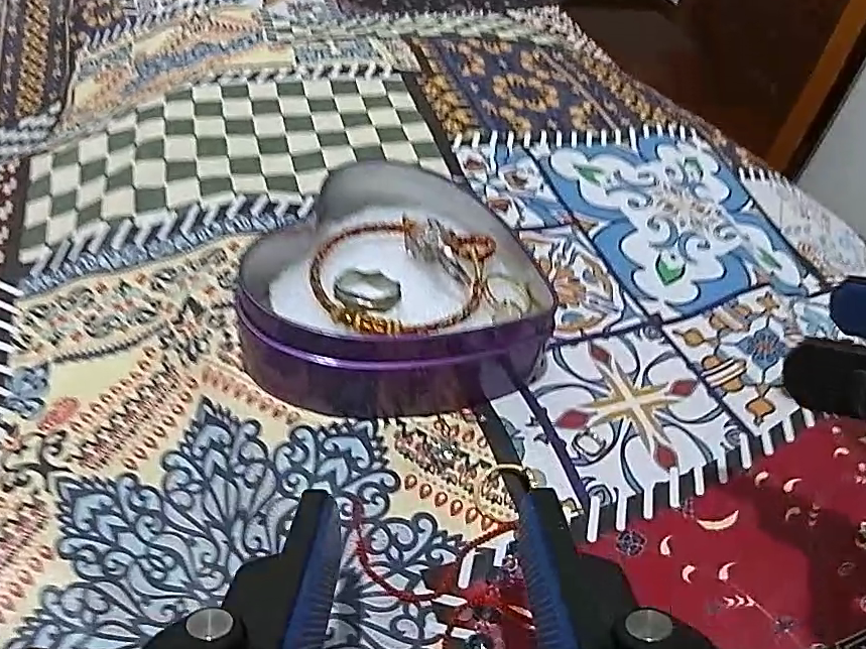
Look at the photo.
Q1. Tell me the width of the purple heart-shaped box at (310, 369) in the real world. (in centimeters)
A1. It measures about 9.9 centimeters.

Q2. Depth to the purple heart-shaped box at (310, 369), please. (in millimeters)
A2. Its depth is about 177 millimeters.

